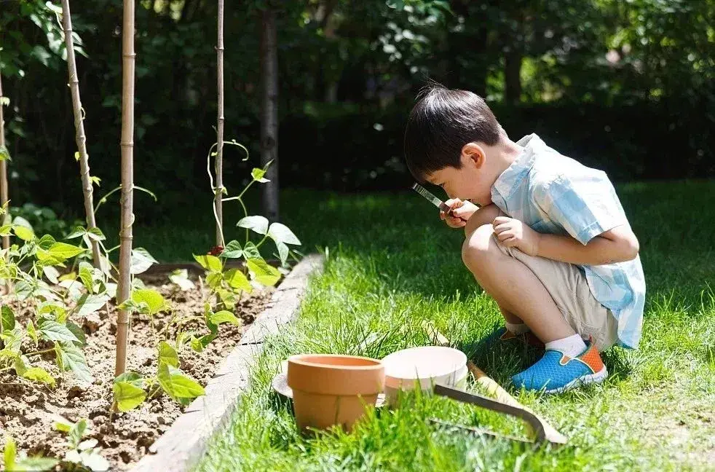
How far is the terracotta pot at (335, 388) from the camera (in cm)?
163.4
